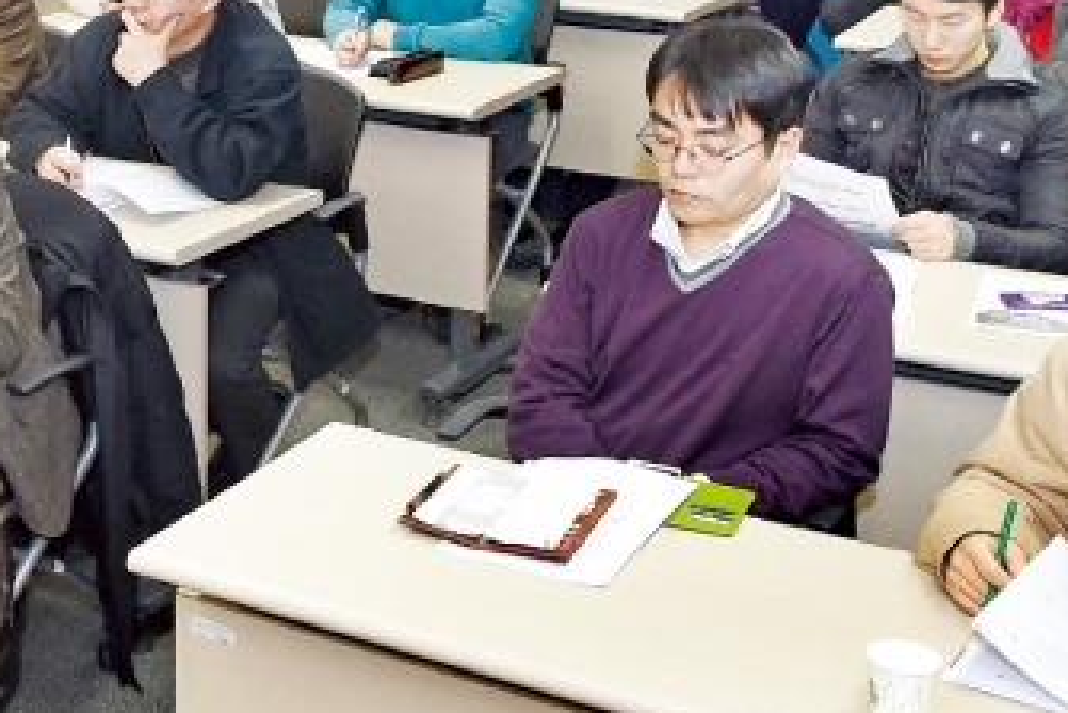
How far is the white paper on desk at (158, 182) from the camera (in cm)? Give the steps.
Edges: (82, 185), (217, 203)
Real span ≈ 25.6 cm
Span in pixels = √((217 − 82)² + (203 − 185)²) = 136 px
Focal length ≈ 1850 px
Depth = focal length × real span / span in pixels = 1850 × 25.6 / 136 = 348.2 cm
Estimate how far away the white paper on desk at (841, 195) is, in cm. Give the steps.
Edges: (786, 174), (899, 247)
Real span ≈ 23.7 cm
Span in pixels = √((899 − 786)² + (247 − 174)²) = 135 px
Depth = focal length × real span / span in pixels = 1850 × 23.7 / 135 = 324.8 cm
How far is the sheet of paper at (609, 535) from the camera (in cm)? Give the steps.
Edges: (445, 547), (694, 486)
Real span ≈ 30.0 cm
Span in pixels = √((694 − 445)² + (547 − 486)²) = 256 px
Depth = focal length × real span / span in pixels = 1850 × 30.0 / 256 = 216.8 cm
